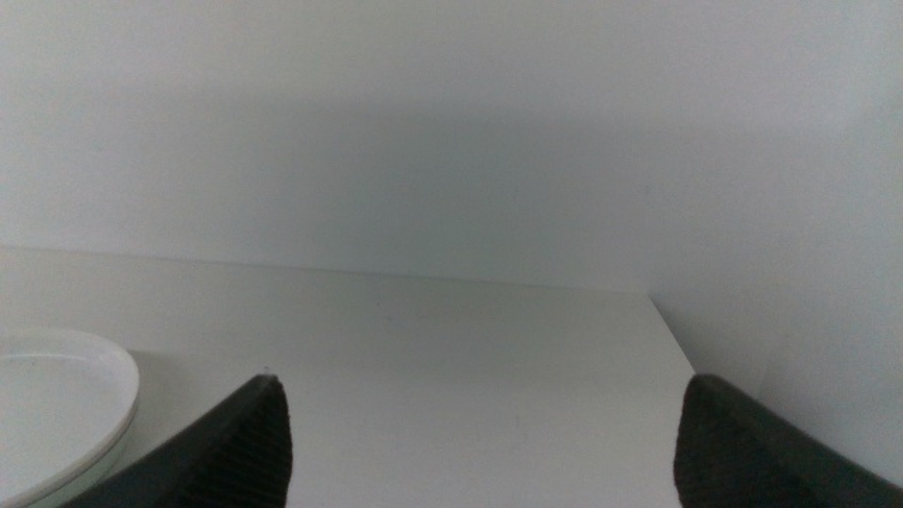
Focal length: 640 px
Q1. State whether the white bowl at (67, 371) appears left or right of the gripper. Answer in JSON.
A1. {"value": "left"}

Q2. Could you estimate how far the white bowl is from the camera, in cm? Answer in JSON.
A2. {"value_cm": 45}

